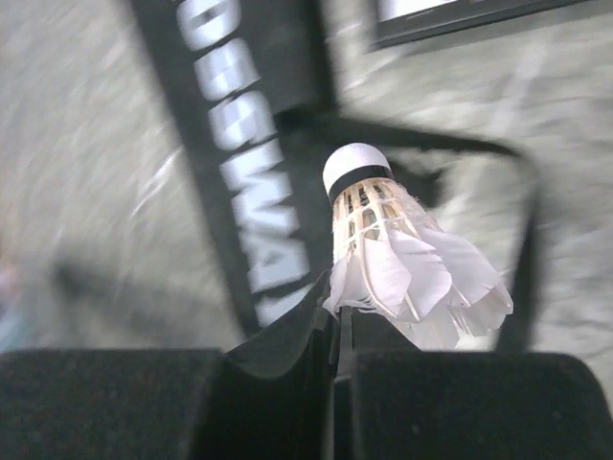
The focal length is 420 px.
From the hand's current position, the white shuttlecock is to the right.
